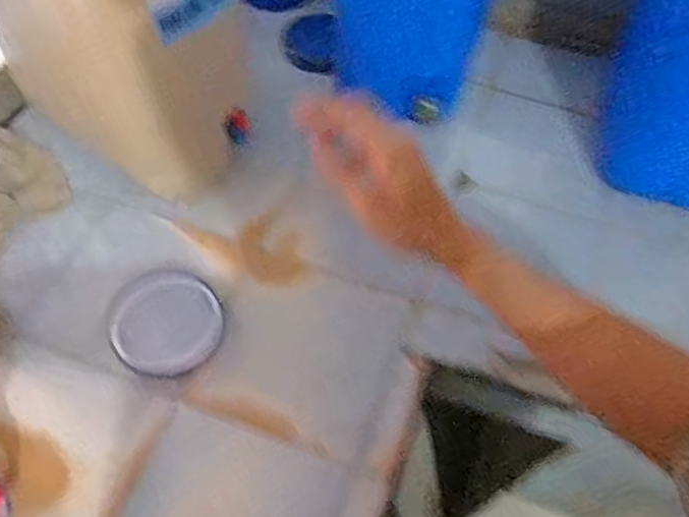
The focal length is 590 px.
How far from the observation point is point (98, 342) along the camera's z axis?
25.15 inches

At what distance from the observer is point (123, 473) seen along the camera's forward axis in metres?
0.571

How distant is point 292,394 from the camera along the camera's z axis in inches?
24.83

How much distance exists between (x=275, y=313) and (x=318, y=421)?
0.414 ft

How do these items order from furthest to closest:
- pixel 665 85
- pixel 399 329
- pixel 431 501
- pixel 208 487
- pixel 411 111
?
1. pixel 431 501
2. pixel 665 85
3. pixel 411 111
4. pixel 399 329
5. pixel 208 487

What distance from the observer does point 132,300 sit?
0.645 m

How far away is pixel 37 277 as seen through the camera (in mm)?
676

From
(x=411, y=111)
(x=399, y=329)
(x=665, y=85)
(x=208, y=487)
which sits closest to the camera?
(x=208, y=487)

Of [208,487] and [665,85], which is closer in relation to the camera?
[208,487]

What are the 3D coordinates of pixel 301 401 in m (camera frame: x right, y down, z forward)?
(-0.045, 0.152, 0.629)

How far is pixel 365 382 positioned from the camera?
64.9 centimetres

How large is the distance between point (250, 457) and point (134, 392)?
5.53 inches

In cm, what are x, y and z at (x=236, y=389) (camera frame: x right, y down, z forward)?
(-11.3, 13.7, 62.3)

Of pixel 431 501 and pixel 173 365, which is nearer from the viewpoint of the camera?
pixel 173 365

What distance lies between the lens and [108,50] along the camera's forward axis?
56.4 cm

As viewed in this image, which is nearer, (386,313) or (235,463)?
(235,463)

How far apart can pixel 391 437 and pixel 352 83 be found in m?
0.484

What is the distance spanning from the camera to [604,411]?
1.449 ft

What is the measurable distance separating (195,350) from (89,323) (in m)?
0.128

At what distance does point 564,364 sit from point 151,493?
39.2 centimetres

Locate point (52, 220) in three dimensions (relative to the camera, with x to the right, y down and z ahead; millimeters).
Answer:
(-352, -46, 715)

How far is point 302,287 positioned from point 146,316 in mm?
173

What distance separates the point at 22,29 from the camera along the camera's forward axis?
0.627 meters
